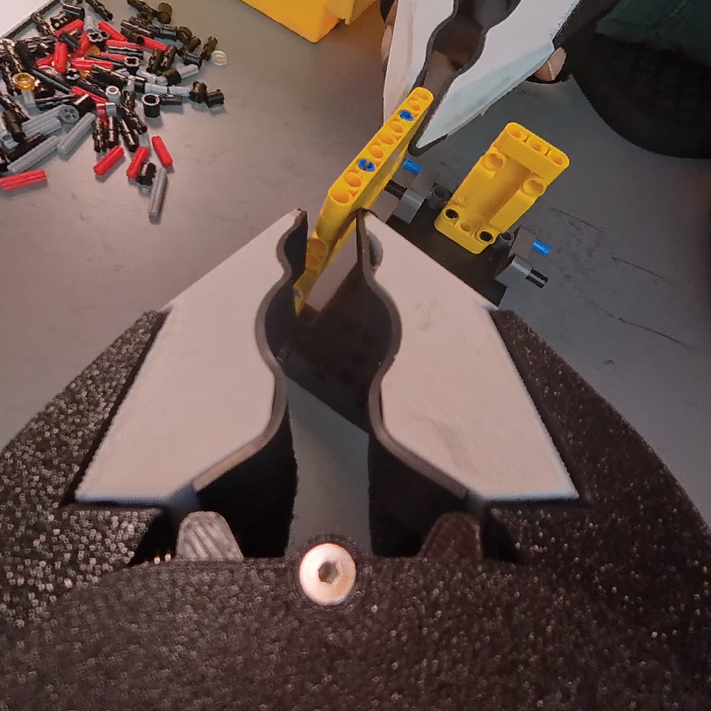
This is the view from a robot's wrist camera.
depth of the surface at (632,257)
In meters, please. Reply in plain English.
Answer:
The range from the camera to the surface at (632,257) is 0.259 m.
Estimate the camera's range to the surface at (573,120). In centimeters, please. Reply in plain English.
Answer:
From the viewpoint of this photo, the surface at (573,120) is 28.9 cm away.
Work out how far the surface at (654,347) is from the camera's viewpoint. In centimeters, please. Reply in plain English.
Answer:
The distance from the camera to the surface at (654,347) is 24.0 cm.
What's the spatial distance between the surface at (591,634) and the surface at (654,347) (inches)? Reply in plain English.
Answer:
The distance separating the surface at (591,634) and the surface at (654,347) is roughly 8.8 in.
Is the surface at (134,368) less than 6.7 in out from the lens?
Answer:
Yes
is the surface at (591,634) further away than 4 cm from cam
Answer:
Yes
